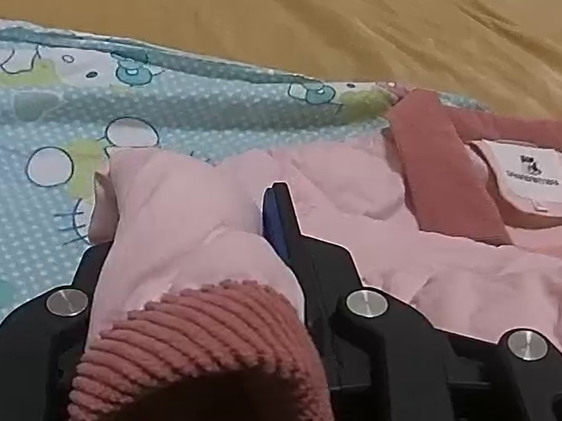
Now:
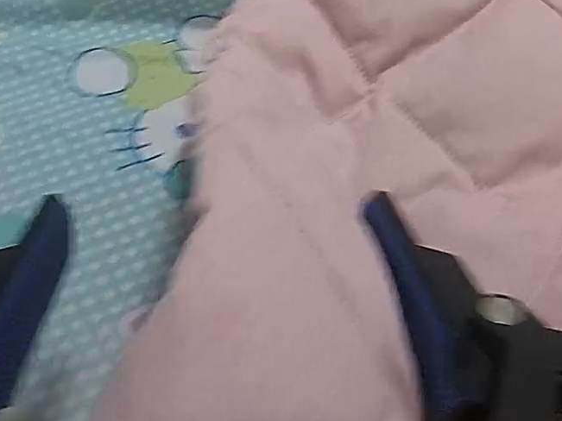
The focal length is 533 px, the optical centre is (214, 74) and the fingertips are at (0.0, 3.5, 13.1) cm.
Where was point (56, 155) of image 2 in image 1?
[20, 234]
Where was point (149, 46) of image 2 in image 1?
[85, 143]
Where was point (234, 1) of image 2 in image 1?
[152, 104]
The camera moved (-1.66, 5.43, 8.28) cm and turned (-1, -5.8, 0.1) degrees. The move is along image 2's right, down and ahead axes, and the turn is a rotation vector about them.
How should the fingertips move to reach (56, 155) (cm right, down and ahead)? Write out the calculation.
Match in image 1: (20, 234)
Lens distortion: too large to triangulate
Depth by eye ~ 21.4 cm
Right of the camera ~ -6.6 cm
Down from the camera ~ 3.4 cm
Offset = (right, down, depth) - fingertips = (-6.6, 3.4, 21.4) - (0.0, 3.5, 13.1) = (-6.6, -0.1, 8.3) cm
Between the fingers? no
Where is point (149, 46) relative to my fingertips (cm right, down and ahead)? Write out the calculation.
Match in image 1: (85, 143)
Lens distortion: small
With the camera's turn undone = (85, 143) rotated by (1, 5.8, -0.1) degrees = (141, 133)
Parallax in y = 133 - 46 = 87 px
Pixels from centre = 133 - 74 = 59 px
Depth = (focal length * move down - pixels from centre * move ahead) / parallax = (533 * 5.43 - 59 * 8.28) / 87 = (2894.19 - 488.52) / 87 = 2405.67 / 87 = 27.7 cm
Right of the camera = (x - centre x) * depth / focal length = (149 - 214) * 27.7 / 533 = -3.4 cm
Down from the camera = (y - centre y) * depth / focal length = (46 - 74) * 27.7 / 533 = -1.5 cm
Offset = (right, down, depth) - fingertips = (-3.4, -1.5, 27.7) - (0.0, 3.5, 13.1) = (-3.4, -5.0, 14.6) cm
Between the fingers? no
